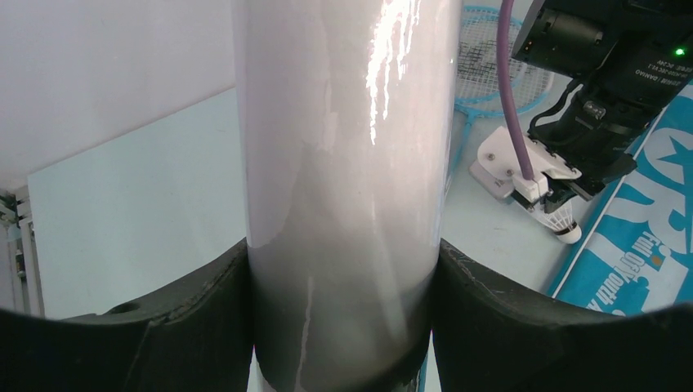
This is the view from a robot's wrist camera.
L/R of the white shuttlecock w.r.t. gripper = right
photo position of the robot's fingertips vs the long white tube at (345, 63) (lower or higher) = lower
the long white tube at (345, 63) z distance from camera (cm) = 7.7
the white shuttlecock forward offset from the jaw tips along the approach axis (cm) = 15.7
